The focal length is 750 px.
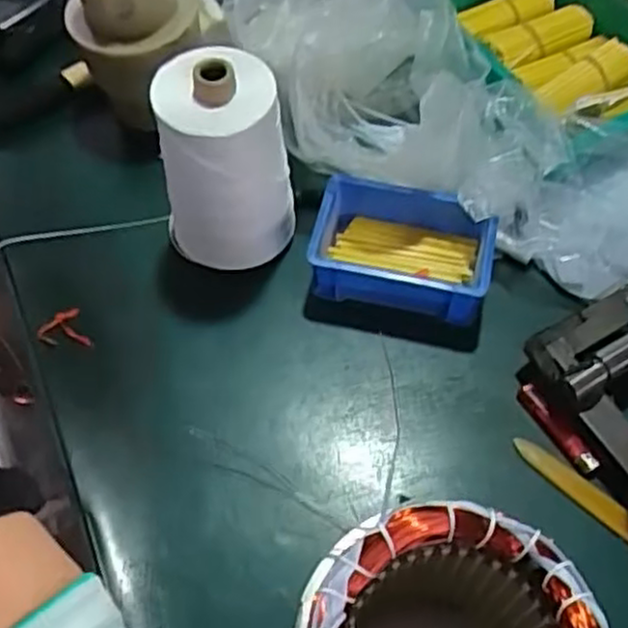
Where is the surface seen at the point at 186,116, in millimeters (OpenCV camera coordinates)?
(-88, -137, 535)

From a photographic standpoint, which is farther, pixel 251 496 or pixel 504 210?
pixel 504 210

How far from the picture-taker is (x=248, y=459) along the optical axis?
0.570 metres

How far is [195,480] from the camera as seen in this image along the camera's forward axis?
22.06 inches

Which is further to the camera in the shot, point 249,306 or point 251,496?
point 249,306

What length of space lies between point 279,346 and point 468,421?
6.44 inches

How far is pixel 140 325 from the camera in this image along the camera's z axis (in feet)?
2.097

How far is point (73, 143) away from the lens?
2.402 ft

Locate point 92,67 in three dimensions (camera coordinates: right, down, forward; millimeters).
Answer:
(-200, -222, 699)

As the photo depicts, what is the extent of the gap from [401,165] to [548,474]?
0.271 m

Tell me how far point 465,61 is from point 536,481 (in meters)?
0.364

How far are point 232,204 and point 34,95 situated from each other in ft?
1.112

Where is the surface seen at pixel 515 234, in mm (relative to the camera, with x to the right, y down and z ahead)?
(171, -67, 637)

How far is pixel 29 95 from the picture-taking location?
789mm

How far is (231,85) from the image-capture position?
0.527 metres

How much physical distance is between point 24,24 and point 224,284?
1.203ft

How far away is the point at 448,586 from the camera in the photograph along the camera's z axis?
0.478m

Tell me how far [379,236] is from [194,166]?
0.576 ft

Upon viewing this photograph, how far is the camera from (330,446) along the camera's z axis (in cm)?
57.0

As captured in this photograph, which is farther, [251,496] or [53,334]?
[53,334]

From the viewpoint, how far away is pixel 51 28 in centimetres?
75.3
